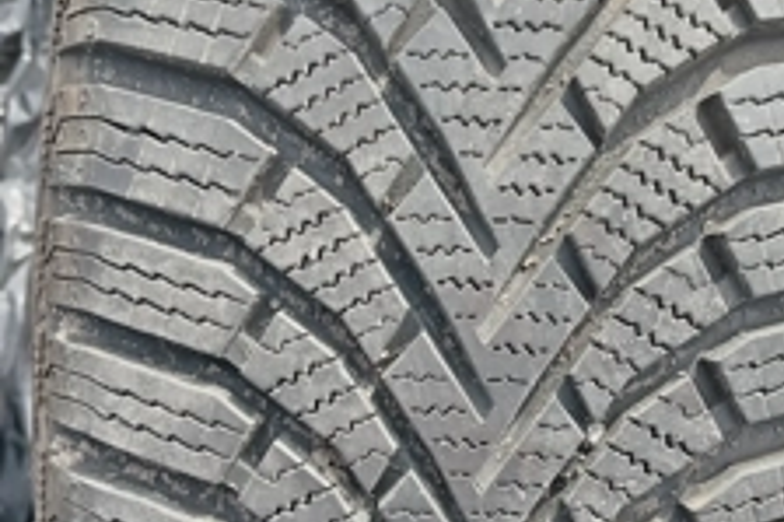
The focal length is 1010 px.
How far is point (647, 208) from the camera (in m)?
0.179
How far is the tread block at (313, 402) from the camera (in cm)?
18.3
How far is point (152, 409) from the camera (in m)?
0.196
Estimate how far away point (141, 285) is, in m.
0.196
